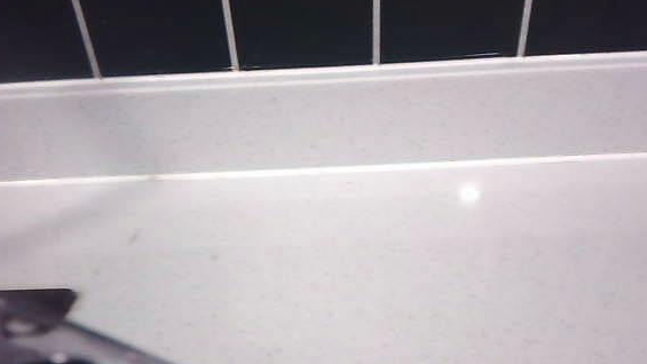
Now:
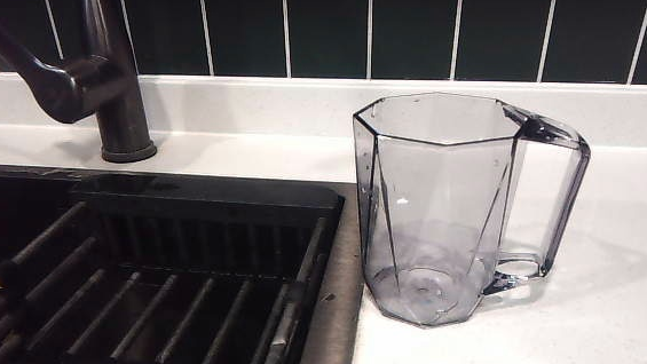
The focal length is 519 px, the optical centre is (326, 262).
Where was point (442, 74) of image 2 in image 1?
[220, 62]
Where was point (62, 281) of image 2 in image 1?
out of view
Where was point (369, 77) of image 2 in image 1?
[100, 73]
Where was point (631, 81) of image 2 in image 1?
[524, 52]
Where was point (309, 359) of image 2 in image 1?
out of view
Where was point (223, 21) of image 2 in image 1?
out of view
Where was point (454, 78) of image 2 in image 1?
[240, 66]
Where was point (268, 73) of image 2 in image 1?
out of view
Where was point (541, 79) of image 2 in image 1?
[380, 59]
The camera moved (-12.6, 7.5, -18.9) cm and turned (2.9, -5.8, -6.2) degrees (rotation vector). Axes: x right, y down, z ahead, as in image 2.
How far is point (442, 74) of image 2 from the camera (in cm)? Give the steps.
Same point in image 1: (220, 62)
Lens distortion: small
With the camera's turn undone = (220, 62) rotated by (-2.9, 5.8, 6.2) degrees = (295, 87)
Parallax in x = 295 - 442 = -147 px
Pixels from centre = 295 - 326 = -31 px
Depth = (focal length * move right - pixels from centre * move ahead) / parallax = (519 * (-12.6) - (-31) * (-18.9)) / (-147) = (-6539.4 - 585.9) / (-147) = -7125.3 / (-147) = 48.5 cm
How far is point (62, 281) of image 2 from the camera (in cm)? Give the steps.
Same point in image 1: out of view, so can't triangulate
Depth by eye ≈ 38.9 cm
